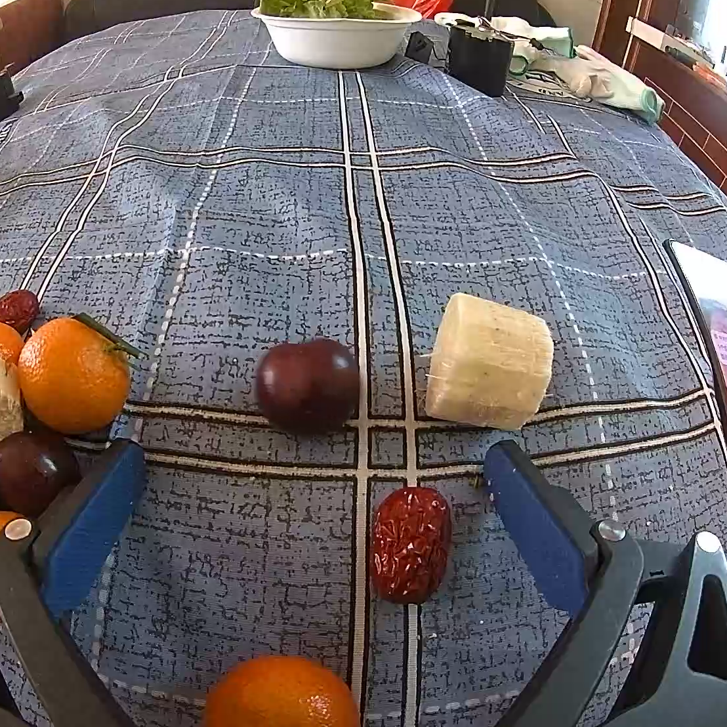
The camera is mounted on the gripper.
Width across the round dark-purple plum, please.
0.029 meters
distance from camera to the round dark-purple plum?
0.105 meters
